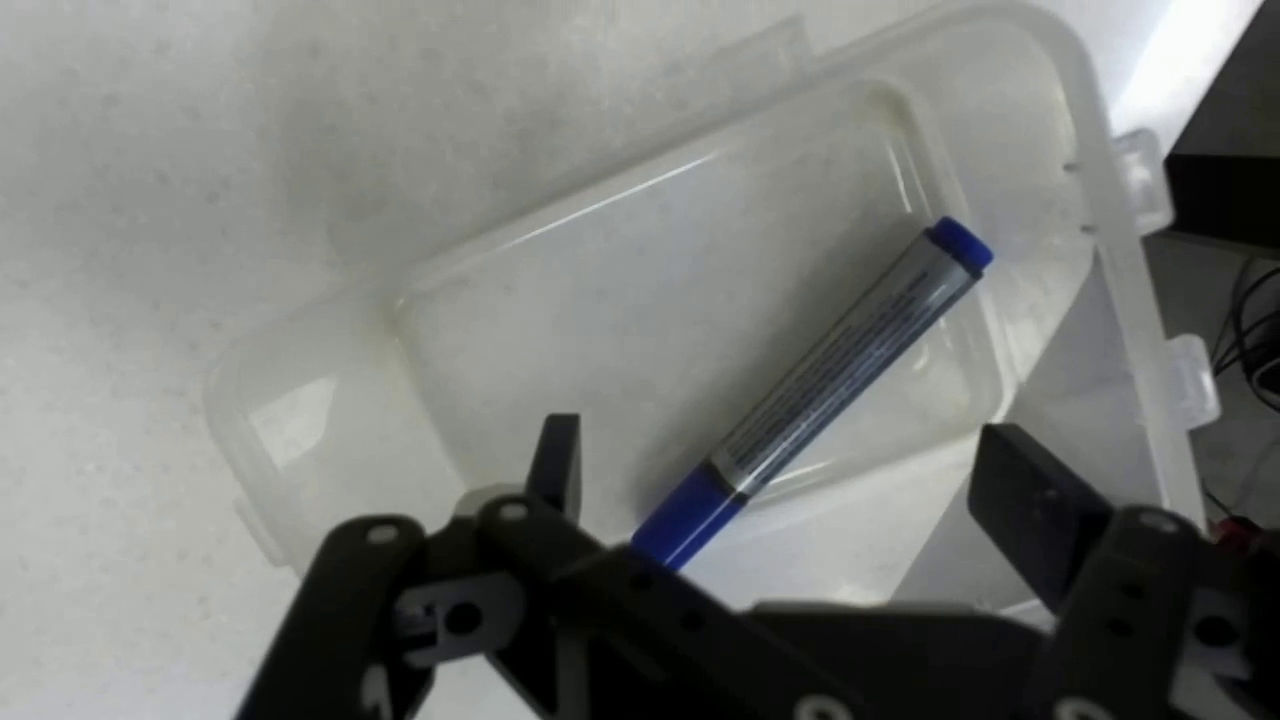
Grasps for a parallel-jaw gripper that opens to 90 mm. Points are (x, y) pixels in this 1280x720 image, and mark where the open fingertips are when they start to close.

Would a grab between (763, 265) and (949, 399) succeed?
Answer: Yes

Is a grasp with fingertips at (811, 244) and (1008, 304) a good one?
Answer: Yes

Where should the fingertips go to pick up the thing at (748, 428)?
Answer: [[745, 354], [852, 438]]

